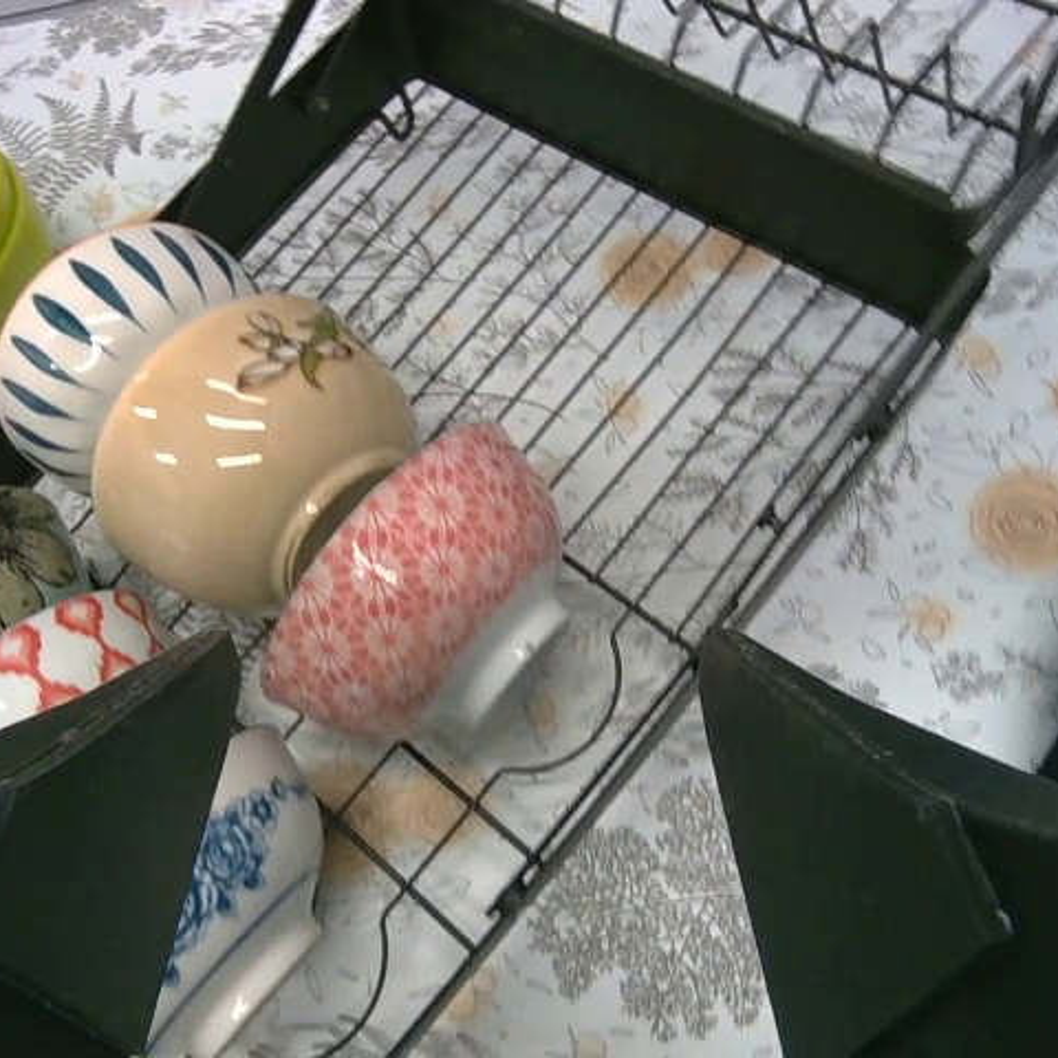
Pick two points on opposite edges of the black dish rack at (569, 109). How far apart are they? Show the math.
True size ≈ 28.1 cm
Edge pixels: (192, 181), (779, 575)
Size in pixels = sqrt((779 - 192)^2 + (575 - 181)^2) = 707 px
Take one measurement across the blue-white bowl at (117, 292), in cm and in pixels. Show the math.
True size ≈ 9.8 cm
Edge pixels: (13, 444), (187, 230)
Size in pixels = sqrt((187 - 13)^2 + (444 - 230)^2) = 276 px
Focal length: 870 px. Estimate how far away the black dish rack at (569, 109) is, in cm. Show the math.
Distance from the camera = focal length * true size / size in pixels = 870 * 28.1 / 707 = 34.6 cm
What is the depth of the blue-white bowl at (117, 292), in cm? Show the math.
Distance from the camera = focal length * true size / size in pixels = 870 * 9.8 / 276 = 30.9 cm
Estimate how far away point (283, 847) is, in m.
0.249
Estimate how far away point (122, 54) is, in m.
0.502
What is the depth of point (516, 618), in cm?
25.1
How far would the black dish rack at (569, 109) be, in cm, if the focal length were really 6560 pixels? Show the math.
Distance from the camera = focal length * true size / size in pixels = 6560 * 28.1 / 707 = 260.7 cm
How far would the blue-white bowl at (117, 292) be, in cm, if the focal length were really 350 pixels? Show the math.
Distance from the camera = focal length * true size / size in pixels = 350 * 9.8 / 276 = 12.4 cm
